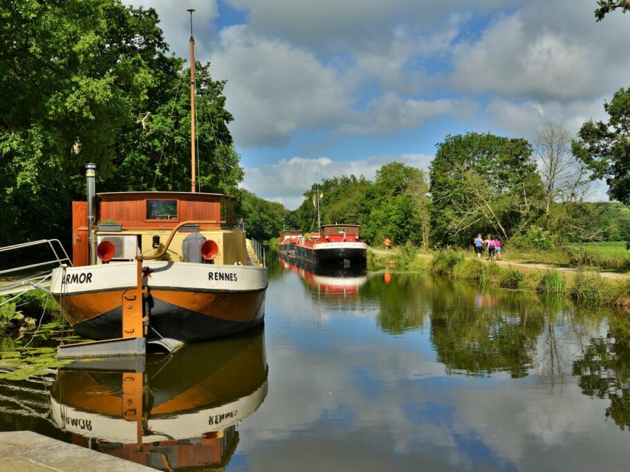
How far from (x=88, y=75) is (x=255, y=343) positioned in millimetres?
13821

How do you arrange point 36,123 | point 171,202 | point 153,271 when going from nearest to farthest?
point 153,271 < point 171,202 < point 36,123

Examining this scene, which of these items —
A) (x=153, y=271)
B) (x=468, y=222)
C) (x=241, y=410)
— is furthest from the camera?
(x=468, y=222)

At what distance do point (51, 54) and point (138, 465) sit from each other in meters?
16.5

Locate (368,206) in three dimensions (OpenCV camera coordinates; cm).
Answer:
(638, -343, 6857)

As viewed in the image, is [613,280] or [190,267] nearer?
[190,267]

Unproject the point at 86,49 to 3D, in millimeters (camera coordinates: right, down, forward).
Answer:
(-7705, -6308, 19812)

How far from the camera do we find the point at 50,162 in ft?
56.9

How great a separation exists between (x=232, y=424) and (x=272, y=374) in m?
2.69

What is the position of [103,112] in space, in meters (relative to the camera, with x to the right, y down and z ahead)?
(-7.38, -4.32, 20.45)

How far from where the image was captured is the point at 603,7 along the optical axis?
15.9 m

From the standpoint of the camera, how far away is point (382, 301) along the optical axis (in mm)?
20535

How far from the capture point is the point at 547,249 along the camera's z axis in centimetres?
3096

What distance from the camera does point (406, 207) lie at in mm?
56739

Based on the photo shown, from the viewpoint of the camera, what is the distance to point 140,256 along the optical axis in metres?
10.6

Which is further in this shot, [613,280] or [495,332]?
[613,280]

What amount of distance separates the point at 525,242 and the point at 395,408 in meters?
27.8

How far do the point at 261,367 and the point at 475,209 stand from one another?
30817mm

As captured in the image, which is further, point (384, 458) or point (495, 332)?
point (495, 332)

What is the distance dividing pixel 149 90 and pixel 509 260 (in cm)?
2140

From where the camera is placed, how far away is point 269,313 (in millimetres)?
18438

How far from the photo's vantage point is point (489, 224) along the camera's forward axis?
39211 millimetres

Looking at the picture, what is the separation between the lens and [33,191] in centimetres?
1767
